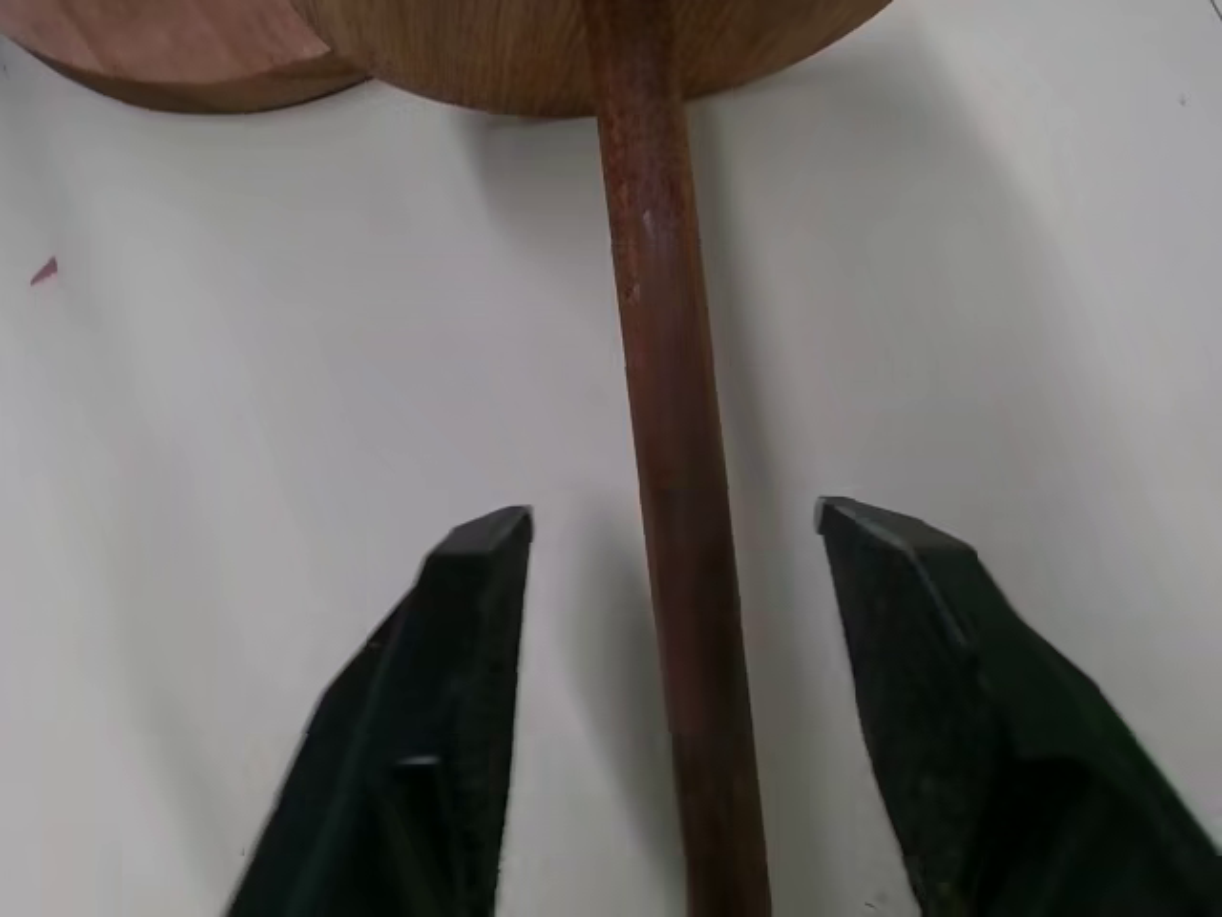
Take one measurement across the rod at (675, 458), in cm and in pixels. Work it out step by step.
Physical size: about 1.2 cm
Endpoints: (637, 463), (722, 453)
Size in the image = sqrt((722 - 637)^2 + (463 - 453)^2) = 86 px
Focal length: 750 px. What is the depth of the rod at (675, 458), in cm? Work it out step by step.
Depth = focal length * physical size / size in the image = 750 * 1.2 / 86 = 10.5 cm
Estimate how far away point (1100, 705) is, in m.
0.063
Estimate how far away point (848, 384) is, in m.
0.135
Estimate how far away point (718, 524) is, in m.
0.100
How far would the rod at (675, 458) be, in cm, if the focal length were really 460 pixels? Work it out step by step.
Depth = focal length * physical size / size in the image = 460 * 1.2 / 86 = 6.4 cm
